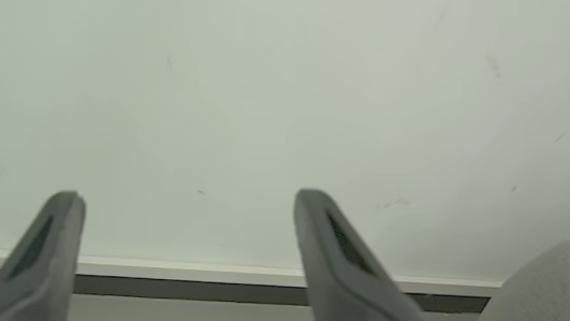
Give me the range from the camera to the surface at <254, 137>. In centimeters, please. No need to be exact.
about 70 centimeters
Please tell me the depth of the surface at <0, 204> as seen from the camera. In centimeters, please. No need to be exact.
about 63 centimeters
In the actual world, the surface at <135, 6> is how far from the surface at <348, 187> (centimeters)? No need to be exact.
about 40 centimeters
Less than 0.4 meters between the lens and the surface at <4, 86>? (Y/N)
N
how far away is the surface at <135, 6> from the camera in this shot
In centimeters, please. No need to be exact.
about 57 centimeters
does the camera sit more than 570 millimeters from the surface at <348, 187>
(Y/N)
Y
